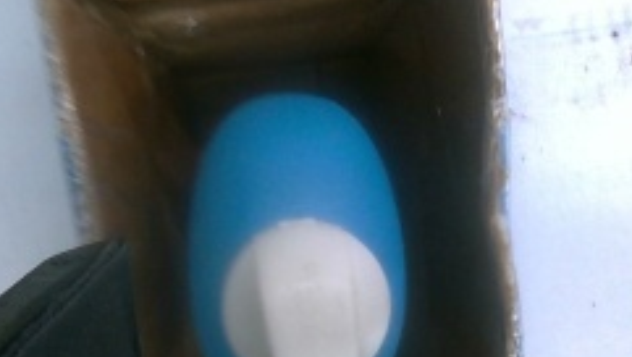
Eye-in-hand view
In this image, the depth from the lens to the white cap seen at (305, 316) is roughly 10.6 cm.
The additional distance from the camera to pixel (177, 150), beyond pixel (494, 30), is 9.6 cm.
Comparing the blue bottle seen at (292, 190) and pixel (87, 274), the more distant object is the blue bottle seen at (292, 190).
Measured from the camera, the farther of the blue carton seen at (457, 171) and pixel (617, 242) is pixel (617, 242).
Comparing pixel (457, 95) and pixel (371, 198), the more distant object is pixel (457, 95).
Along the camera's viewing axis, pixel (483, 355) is 14.9 cm out.
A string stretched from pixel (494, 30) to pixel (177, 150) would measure 13.9 cm.
